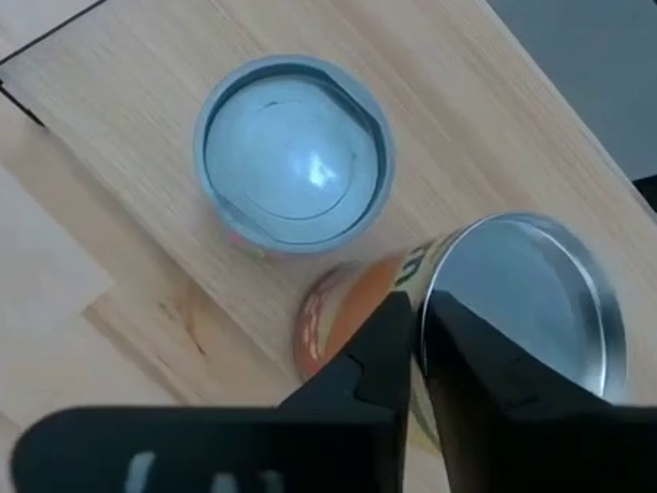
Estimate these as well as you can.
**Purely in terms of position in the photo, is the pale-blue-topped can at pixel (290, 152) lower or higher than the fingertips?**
higher

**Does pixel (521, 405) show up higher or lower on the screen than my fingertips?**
lower

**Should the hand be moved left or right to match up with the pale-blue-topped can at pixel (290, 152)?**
left

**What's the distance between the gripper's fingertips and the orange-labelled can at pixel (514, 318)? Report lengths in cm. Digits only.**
4

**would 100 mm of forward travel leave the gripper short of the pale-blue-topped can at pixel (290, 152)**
no

